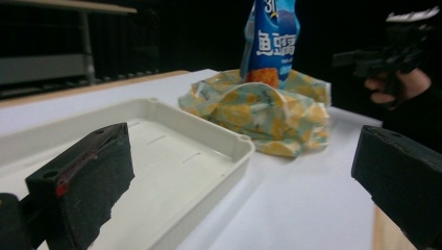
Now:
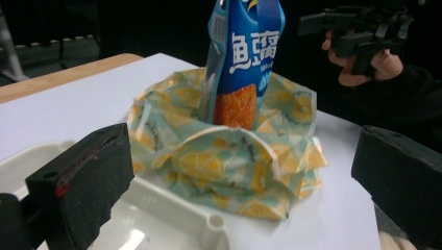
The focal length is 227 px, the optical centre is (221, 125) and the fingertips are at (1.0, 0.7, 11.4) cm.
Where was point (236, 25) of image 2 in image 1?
[261, 26]
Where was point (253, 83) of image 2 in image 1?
[275, 68]
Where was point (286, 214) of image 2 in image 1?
[296, 150]
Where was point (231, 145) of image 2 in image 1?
[257, 100]
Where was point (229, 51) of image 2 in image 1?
[255, 40]
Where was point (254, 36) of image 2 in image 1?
[275, 35]
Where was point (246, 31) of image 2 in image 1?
[269, 31]
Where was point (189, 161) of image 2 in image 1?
[228, 108]
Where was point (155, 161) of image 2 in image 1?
[206, 109]
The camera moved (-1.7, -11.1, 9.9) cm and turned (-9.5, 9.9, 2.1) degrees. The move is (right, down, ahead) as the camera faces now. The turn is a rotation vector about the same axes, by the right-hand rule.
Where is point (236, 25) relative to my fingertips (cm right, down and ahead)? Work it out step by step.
In image 1: (261, 26)
Lens distortion: small
Without the rotation = (261, 26) rotated by (9.5, -9.9, -2.1) degrees = (218, -22)
Parallax in y = -22 - 25 = -47 px
Pixels from centre = -22 - 125 = -147 px
Depth = (focal length * move down - pixels from centre * move ahead) / parallax = (227 * (-11.1) - (-147) * 9.9) / (-47) = (-2519.7 - (-1455.3)) / (-47) = -1064.4 / (-47) = 22.6 cm
Right of the camera = (x - centre x) * depth / focal length = (236 - 221) * 22.6 / 227 = 1.5 cm
Down from the camera = (y - centre y) * depth / focal length = (25 - 125) * 22.6 / 227 = -10.0 cm
Offset = (right, down, depth) - fingertips = (1.5, -10.0, 22.6) - (1.0, 0.7, 11.4) = (0.5, -10.7, 11.2) cm
Would the fingertips close on that exact spot? no
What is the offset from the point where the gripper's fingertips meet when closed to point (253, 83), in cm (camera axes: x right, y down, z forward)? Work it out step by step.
In image 1: (275, 68)
Lens distortion: small
Without the rotation = (275, 68) rotated by (9.5, -9.9, -2.1) degrees = (234, 27)
Parallax in y = 27 - 83 = -56 px
Pixels from centre = 27 - 125 = -98 px
Depth = (focal length * move down - pixels from centre * move ahead) / parallax = (227 * (-11.1) - (-98) * 9.9) / (-56) = (-2519.7 - (-970.2)) / (-56) = -1549.5 / (-56) = 27.7 cm
Right of the camera = (x - centre x) * depth / focal length = (253 - 221) * 27.7 / 227 = 3.9 cm
Down from the camera = (y - centre y) * depth / focal length = (83 - 125) * 27.7 / 227 = -5.1 cm
Offset = (right, down, depth) - fingertips = (3.9, -5.1, 27.7) - (1.0, 0.7, 11.4) = (2.9, -5.8, 16.3) cm
Would the fingertips close on that exact spot? no
